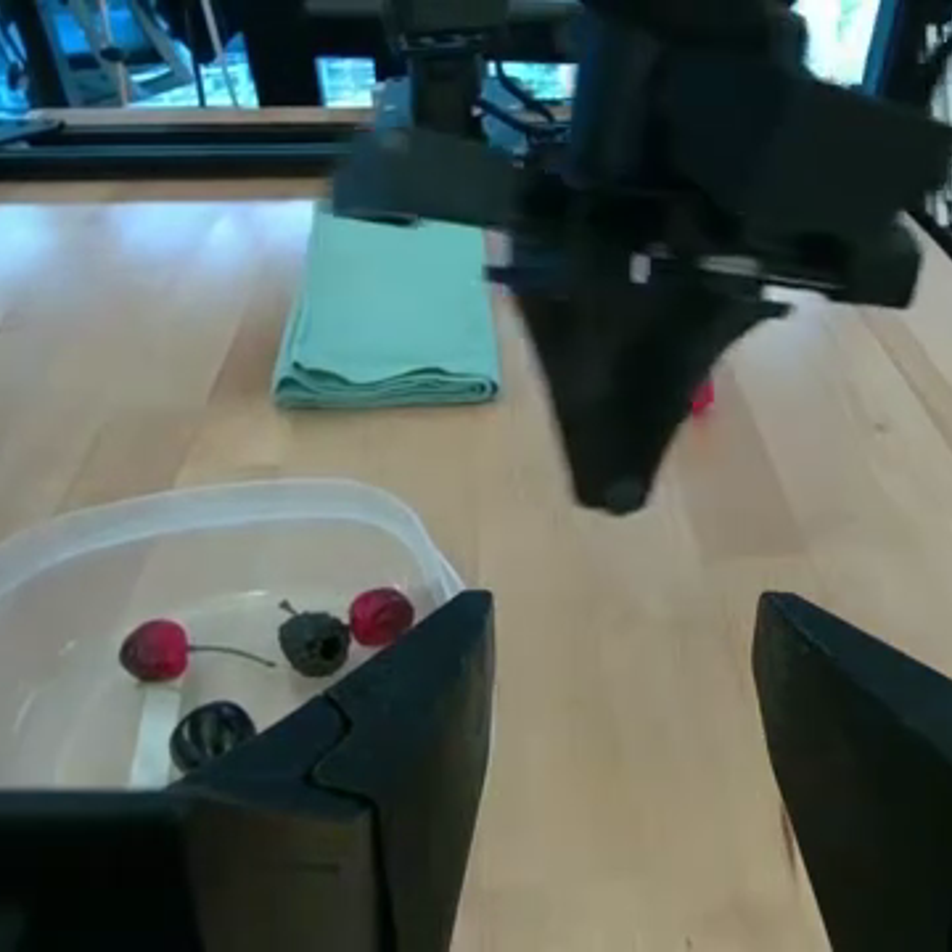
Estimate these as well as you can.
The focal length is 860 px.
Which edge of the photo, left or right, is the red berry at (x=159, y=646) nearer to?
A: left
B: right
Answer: A
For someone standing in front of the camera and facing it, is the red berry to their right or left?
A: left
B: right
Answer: B
